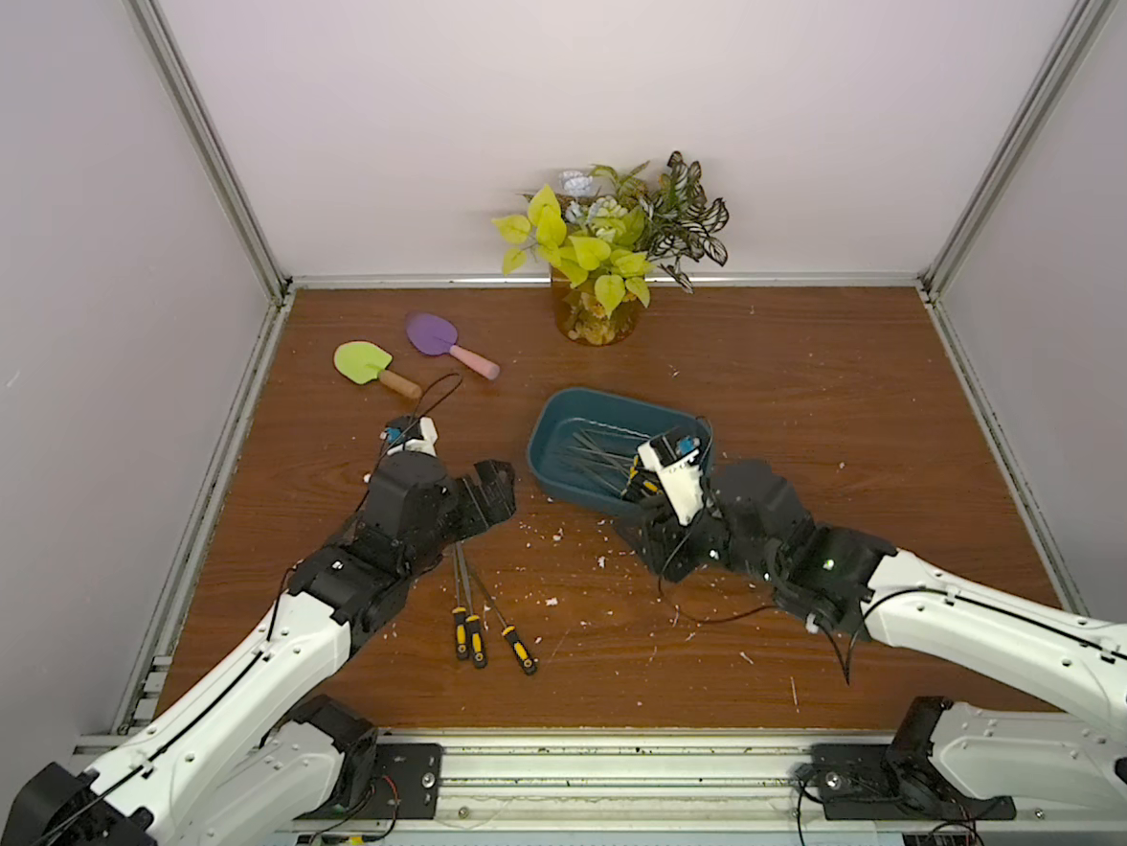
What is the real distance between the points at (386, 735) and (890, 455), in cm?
77.7
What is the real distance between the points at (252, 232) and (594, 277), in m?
0.595
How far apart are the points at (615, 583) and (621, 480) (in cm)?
14.6
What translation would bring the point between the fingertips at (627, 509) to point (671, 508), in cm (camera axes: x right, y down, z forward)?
3.7, -2.3, -9.1
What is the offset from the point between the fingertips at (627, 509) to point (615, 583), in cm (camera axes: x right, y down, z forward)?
-0.7, 11.9, 9.6
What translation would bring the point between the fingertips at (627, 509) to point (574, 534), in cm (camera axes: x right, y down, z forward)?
-5.9, 6.9, 14.6
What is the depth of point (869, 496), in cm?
97.9
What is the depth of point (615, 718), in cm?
80.0
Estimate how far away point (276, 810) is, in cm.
57.7
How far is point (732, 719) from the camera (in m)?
0.800
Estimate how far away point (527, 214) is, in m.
0.994
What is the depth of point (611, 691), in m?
0.812
